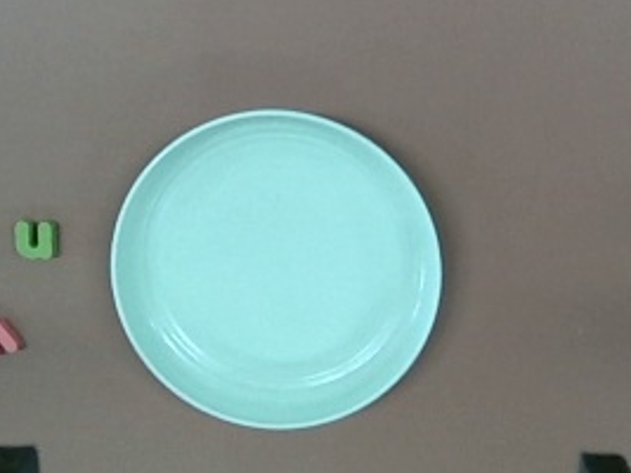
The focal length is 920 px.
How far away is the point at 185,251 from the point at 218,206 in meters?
0.036

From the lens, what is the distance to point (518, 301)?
1.866 ft

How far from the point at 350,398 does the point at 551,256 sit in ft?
0.498

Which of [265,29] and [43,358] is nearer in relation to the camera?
[265,29]

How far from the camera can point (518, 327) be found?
1.880 feet

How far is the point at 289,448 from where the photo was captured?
24.08 inches

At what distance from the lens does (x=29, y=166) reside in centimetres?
58.1

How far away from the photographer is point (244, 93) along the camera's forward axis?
554mm

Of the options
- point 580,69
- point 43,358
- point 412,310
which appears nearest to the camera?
point 580,69

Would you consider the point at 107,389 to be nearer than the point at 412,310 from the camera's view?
No

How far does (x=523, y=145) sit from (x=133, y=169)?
0.240 meters

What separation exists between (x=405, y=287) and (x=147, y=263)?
159 millimetres

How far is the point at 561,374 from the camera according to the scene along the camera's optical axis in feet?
1.896

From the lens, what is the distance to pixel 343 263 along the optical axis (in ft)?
1.862

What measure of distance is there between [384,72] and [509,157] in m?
0.092

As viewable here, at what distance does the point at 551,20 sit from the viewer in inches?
20.57

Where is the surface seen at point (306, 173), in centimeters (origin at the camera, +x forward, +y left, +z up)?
(55.5, 0.5, 3.8)

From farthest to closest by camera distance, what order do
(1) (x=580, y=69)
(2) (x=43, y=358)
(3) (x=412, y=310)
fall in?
(2) (x=43, y=358)
(3) (x=412, y=310)
(1) (x=580, y=69)

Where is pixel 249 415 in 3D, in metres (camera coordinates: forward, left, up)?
(0.585, 0.040, -0.109)

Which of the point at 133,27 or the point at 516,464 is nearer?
the point at 133,27

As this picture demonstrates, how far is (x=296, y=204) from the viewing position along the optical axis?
0.562 meters

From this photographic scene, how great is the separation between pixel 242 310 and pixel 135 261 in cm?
7.2

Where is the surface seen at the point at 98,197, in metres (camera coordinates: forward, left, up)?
(0.581, 0.135, 0.025)
